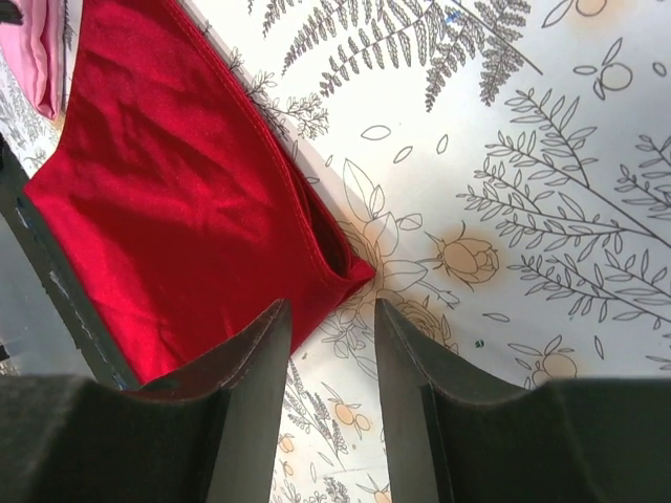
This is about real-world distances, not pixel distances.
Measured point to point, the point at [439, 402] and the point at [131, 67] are 24.9 cm apart.
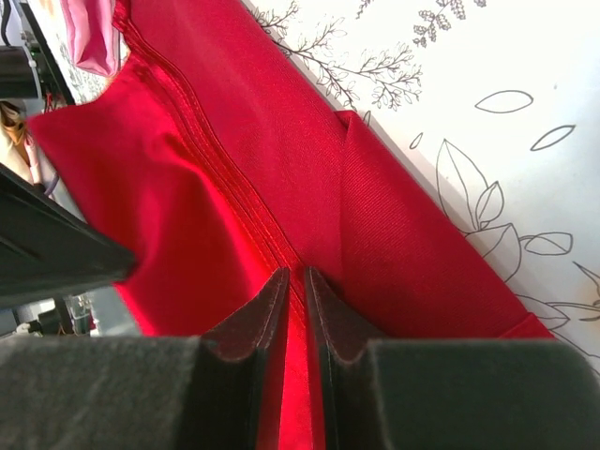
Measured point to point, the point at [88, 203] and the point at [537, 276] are 19.1 cm apart.
